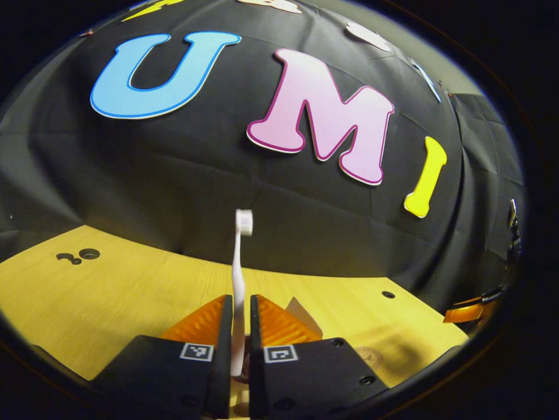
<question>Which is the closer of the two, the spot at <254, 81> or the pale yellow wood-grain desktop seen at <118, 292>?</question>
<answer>the pale yellow wood-grain desktop seen at <118, 292></answer>
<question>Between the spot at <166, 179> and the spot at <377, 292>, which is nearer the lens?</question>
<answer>the spot at <166, 179></answer>
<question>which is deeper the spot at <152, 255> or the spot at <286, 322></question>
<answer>the spot at <152, 255></answer>
